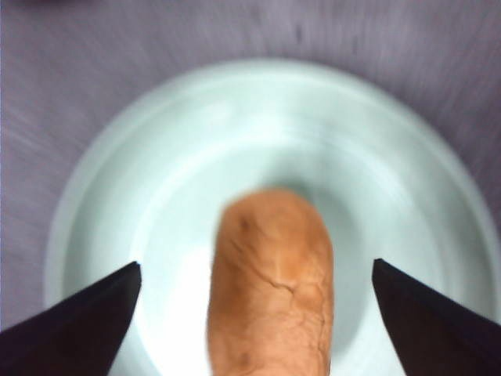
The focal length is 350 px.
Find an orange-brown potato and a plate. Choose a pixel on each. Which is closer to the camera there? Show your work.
Orange-brown potato: at (272, 305), depth ≈ 12.2 cm
Plate: at (227, 131), depth ≈ 17.0 cm
Comparison: 12.2 < 17.0
Closer to the camera: orange-brown potato
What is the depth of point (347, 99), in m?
0.152
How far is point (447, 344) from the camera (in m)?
0.083
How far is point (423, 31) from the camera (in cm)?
16.8
